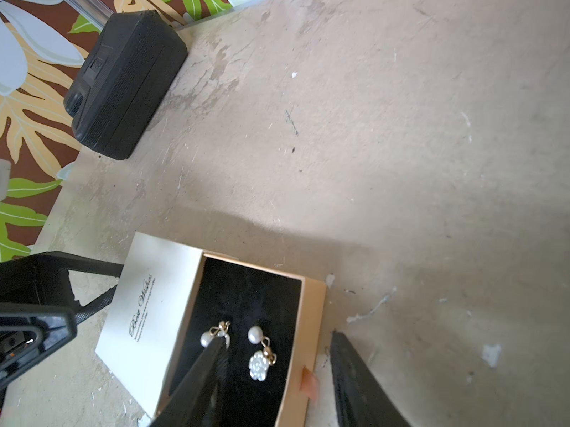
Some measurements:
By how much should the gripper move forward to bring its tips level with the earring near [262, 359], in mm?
15 millimetres.
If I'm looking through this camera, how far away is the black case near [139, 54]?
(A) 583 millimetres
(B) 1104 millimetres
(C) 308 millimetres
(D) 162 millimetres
C
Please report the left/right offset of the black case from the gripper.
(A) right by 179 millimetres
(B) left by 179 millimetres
B
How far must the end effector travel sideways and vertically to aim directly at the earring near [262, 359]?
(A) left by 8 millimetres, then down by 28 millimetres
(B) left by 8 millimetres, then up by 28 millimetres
A
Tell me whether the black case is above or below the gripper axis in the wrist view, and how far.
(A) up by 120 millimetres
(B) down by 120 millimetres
A
